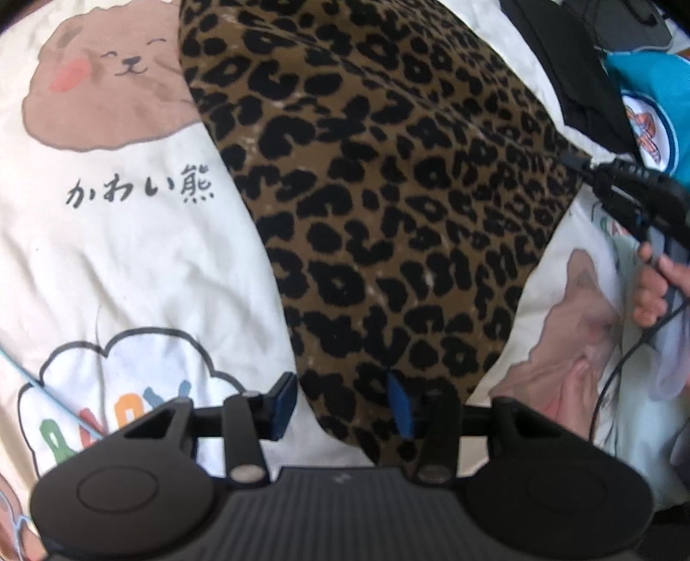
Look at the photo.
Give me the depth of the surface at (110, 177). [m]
About 0.143 m
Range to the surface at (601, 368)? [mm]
About 265 mm
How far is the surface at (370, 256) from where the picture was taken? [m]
About 0.163 m
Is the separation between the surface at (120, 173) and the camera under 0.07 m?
No
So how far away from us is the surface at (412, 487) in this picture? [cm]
About 5.4 cm
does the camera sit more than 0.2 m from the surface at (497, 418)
No
